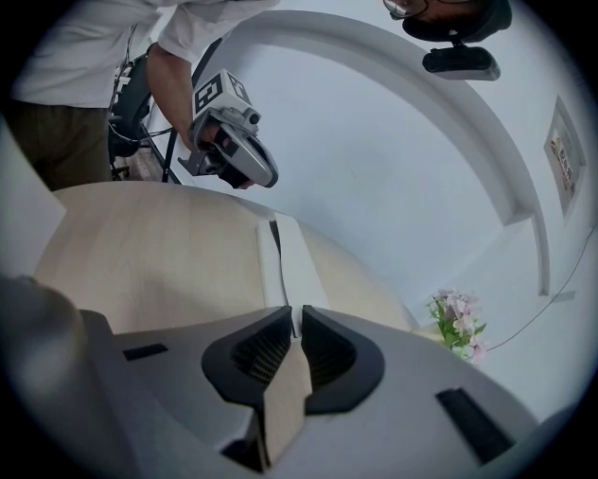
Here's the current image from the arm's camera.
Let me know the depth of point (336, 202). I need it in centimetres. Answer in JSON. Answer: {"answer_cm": 61.5}
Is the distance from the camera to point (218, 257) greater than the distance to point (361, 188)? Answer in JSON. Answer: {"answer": false}
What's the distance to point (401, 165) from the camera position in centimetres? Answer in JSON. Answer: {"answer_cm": 45.8}
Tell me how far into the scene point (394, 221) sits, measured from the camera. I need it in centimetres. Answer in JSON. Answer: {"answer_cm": 54.8}
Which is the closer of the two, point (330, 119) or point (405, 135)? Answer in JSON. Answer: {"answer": "point (405, 135)"}
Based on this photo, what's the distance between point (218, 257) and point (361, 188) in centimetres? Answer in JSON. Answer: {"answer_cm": 59.3}
